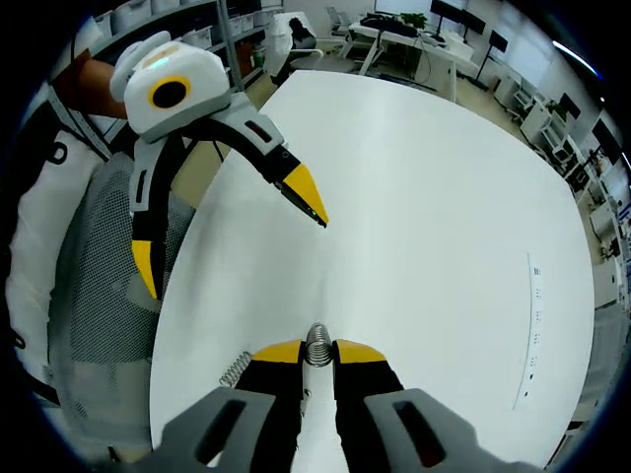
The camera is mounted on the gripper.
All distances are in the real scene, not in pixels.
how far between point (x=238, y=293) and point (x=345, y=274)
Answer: 128 millimetres.
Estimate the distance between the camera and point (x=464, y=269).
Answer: 234 millimetres.
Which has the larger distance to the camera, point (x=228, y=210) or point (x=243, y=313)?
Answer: Point (x=228, y=210).
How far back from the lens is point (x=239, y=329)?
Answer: 210 millimetres.
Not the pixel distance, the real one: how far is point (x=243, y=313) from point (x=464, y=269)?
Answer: 292 millimetres.
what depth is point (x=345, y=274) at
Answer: 235 millimetres.
